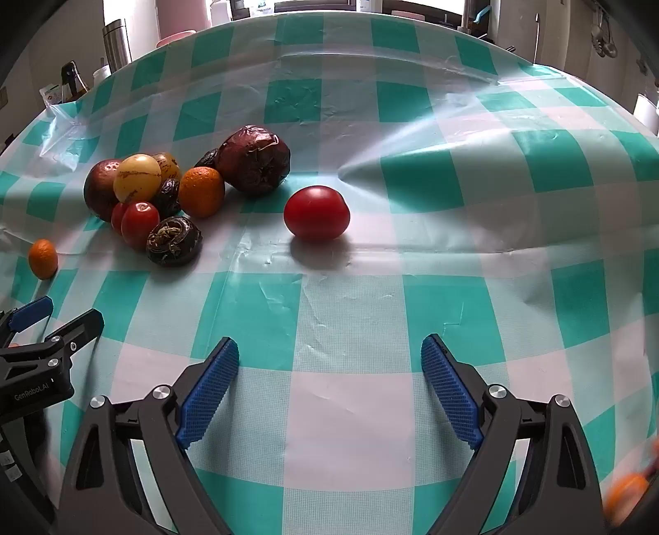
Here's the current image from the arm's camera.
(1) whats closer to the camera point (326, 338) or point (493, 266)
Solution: point (326, 338)
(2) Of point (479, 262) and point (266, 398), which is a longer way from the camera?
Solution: point (479, 262)
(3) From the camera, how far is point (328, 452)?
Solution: 9.0 centimetres
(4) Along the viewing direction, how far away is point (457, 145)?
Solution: 16.2 centimetres
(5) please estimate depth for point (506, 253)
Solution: 14.6 centimetres
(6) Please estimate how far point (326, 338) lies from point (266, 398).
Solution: 4.2 centimetres
